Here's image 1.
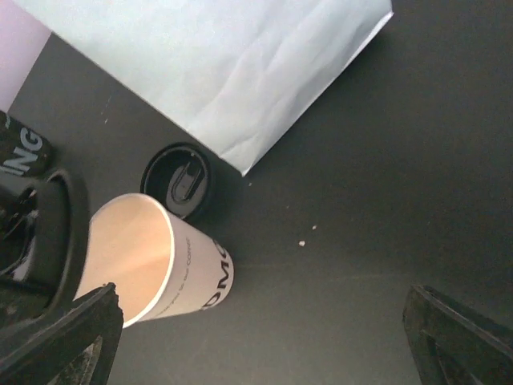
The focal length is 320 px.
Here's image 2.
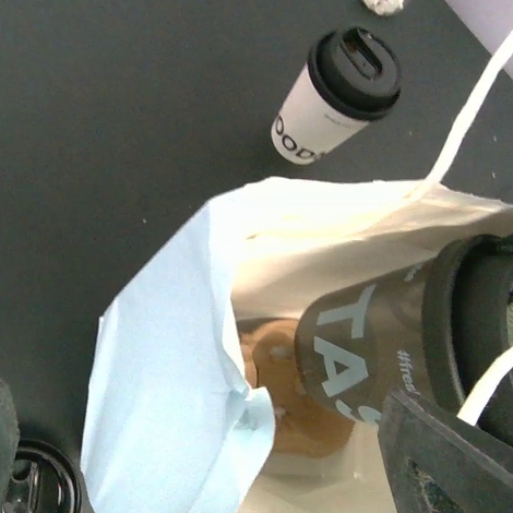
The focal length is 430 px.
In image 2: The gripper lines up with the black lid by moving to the right.
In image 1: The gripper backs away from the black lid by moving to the right.
